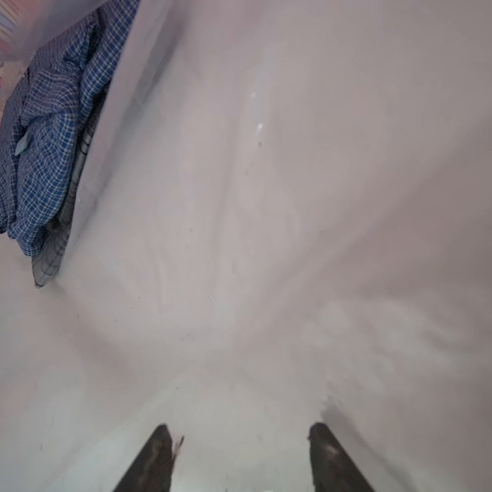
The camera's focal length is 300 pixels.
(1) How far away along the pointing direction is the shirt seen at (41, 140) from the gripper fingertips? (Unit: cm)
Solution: 27
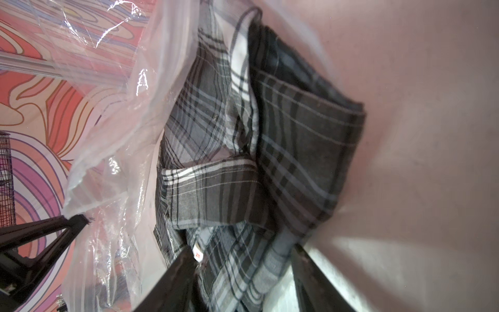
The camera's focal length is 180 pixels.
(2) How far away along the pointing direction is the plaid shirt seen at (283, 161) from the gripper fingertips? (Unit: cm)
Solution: 3
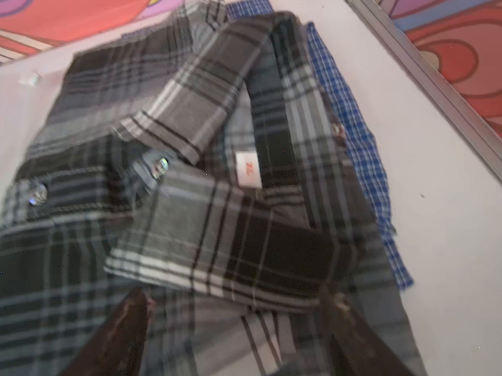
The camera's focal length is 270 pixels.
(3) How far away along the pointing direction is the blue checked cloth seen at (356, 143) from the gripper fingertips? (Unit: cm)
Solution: 11
